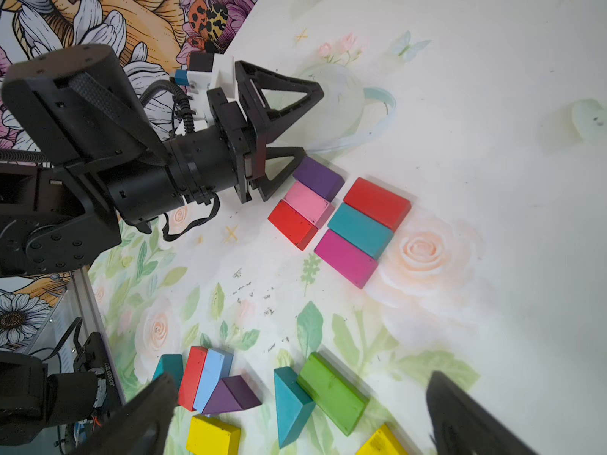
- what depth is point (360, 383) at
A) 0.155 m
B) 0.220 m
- B
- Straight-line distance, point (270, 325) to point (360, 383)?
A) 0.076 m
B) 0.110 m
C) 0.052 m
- B
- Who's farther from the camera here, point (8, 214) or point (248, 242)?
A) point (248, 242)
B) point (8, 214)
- A
